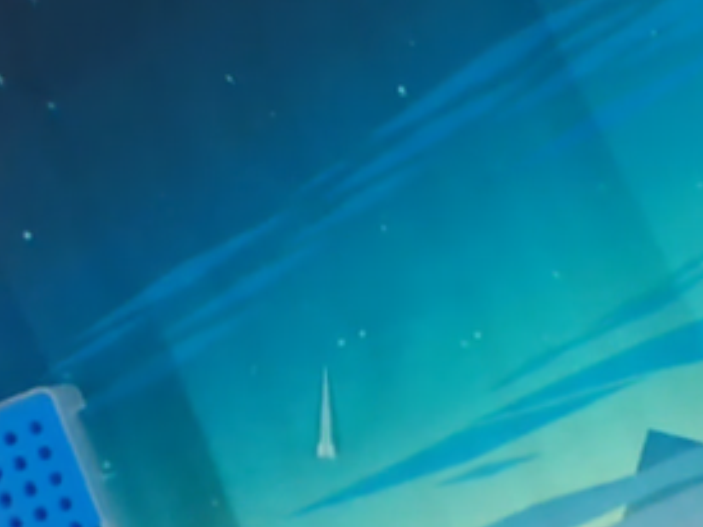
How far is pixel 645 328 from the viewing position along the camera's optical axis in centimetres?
41.8

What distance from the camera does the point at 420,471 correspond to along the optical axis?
16.48 inches

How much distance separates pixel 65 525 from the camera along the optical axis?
386mm

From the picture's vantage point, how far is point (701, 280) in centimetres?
41.8

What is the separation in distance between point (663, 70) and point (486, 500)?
169 mm

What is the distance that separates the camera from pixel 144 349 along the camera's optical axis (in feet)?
1.39

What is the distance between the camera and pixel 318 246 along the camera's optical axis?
0.42 metres

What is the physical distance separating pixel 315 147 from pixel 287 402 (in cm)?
9.4

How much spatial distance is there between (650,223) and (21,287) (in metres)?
0.23

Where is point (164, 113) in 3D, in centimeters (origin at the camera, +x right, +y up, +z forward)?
(-6.9, 5.5, 42.6)

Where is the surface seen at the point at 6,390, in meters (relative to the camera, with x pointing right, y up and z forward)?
(-0.126, -0.046, 0.424)

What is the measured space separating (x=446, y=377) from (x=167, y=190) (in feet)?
0.40

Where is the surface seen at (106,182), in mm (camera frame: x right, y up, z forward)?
(-90, 30, 426)

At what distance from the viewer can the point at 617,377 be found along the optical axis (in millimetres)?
418

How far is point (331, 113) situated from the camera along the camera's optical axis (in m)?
0.42

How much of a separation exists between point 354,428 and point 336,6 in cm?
15.5

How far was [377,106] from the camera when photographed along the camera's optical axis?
0.42 m

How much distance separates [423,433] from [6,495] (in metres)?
0.15
